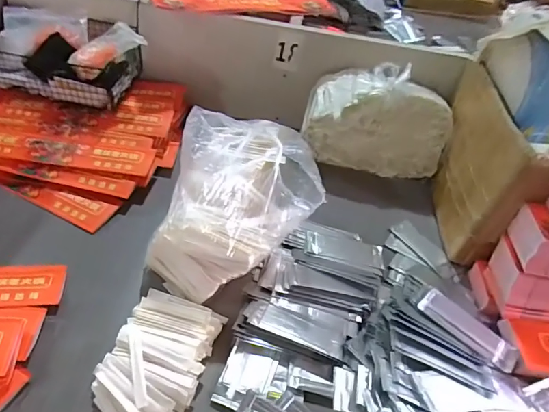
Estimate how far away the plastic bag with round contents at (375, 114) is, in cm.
78.5
